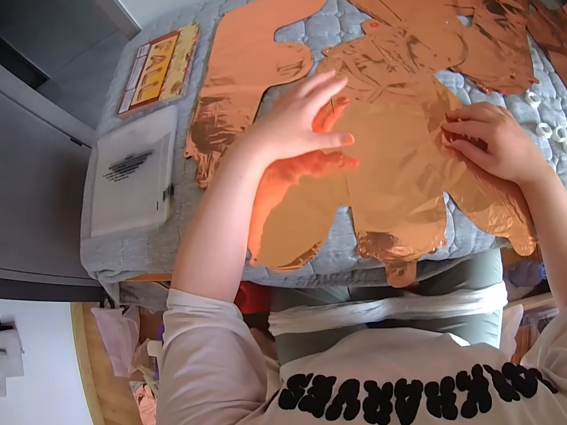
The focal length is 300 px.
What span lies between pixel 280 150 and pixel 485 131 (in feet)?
0.87

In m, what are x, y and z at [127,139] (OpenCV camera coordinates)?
(-0.302, -0.135, 0.492)

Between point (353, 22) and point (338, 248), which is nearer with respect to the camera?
point (338, 248)

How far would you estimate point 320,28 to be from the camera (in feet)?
1.51

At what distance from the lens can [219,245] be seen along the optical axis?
366mm

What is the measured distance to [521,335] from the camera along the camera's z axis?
0.52 metres

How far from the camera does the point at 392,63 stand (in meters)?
0.41

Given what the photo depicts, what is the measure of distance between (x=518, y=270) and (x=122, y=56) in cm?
142.0

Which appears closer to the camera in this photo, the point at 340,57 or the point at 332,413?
the point at 332,413

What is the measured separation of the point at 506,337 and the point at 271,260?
61.1 centimetres

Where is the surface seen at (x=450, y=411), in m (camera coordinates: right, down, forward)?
(0.144, 0.188, 0.196)

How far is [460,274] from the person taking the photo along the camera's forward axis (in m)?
0.49

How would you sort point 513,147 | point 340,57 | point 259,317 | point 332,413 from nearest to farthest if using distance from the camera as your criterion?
point 332,413
point 513,147
point 340,57
point 259,317

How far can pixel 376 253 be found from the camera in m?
0.37

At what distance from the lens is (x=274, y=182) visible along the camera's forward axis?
0.42 meters

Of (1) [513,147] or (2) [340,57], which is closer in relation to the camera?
(1) [513,147]

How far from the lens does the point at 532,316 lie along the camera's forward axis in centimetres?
51.8

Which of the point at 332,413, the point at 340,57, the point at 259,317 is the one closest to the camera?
the point at 332,413

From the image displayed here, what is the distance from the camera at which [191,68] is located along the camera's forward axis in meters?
0.51

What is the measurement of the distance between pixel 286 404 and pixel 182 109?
0.48m

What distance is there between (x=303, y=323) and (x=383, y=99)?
0.43 meters

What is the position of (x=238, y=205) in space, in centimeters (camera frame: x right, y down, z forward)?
(-5.6, -0.8, 36.1)

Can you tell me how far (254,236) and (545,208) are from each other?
0.41 m
